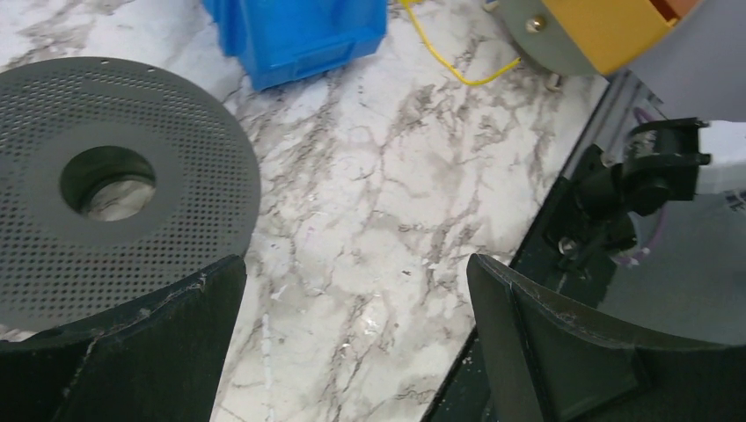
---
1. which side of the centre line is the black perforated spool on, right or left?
left
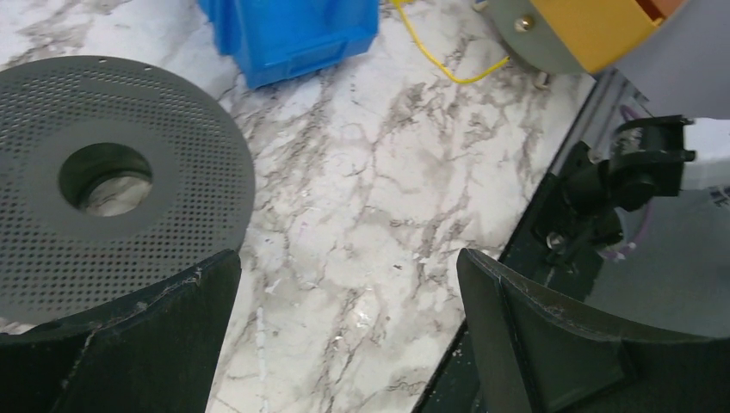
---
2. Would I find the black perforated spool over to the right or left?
left
